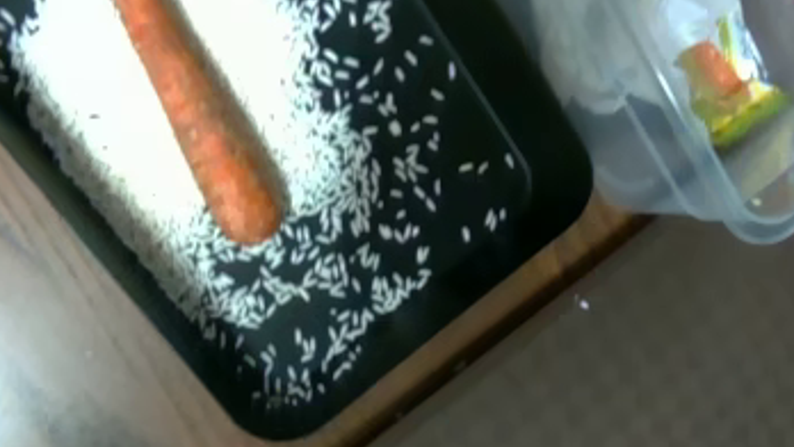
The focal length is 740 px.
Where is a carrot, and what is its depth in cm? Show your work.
Pixel: (217, 137)
Edge pixels: (159, 98), (215, 70)
Span in the image = √((215 − 159)² + (98 − 70)²) = 63 px
True span ≈ 2.4 cm
Distance from the camera = focal length × true span ÷ span in the image = 740 × 2.4 ÷ 63 = 28.2 cm
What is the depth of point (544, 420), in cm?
36.9
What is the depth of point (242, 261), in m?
0.32
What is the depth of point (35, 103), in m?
0.29
